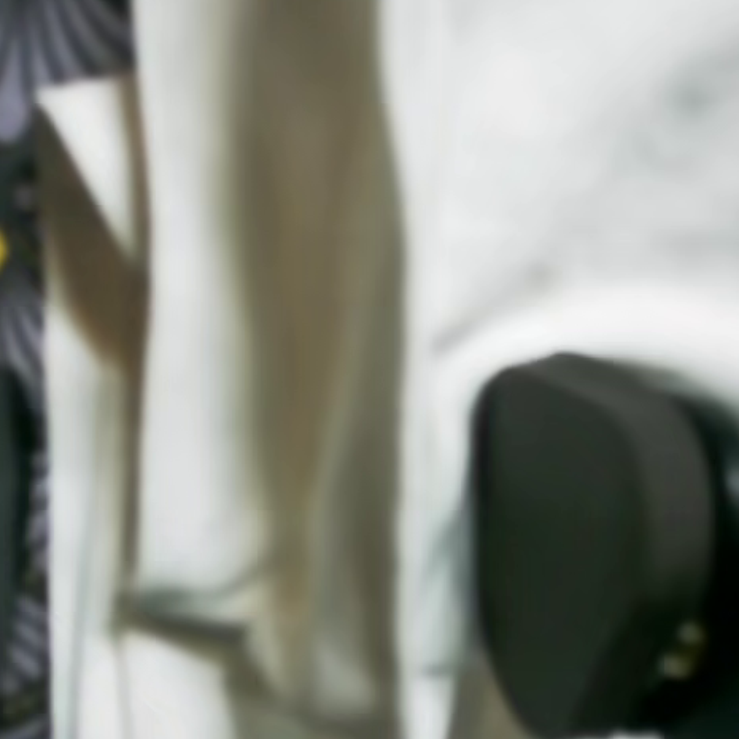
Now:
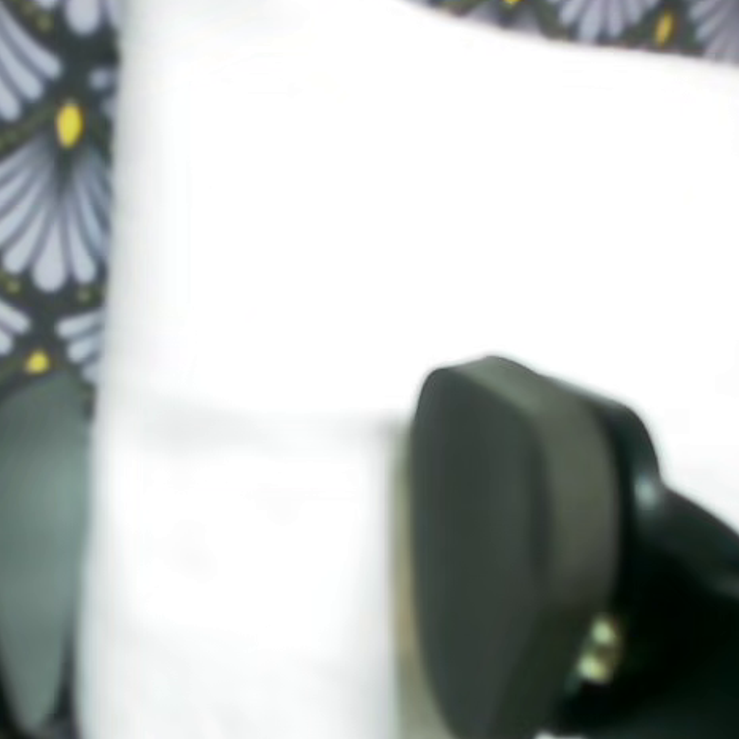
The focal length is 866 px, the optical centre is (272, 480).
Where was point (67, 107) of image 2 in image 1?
out of view
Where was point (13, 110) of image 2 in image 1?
out of view
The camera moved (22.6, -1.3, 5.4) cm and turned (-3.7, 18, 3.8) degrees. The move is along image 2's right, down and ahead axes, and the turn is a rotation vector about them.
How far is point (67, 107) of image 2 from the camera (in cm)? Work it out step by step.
Same point in image 1: out of view, so can't triangulate
Estimated depth ≈ 15.0 cm
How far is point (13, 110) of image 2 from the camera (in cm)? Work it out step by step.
Same point in image 1: out of view, so can't triangulate
Estimated depth ≈ 14.7 cm
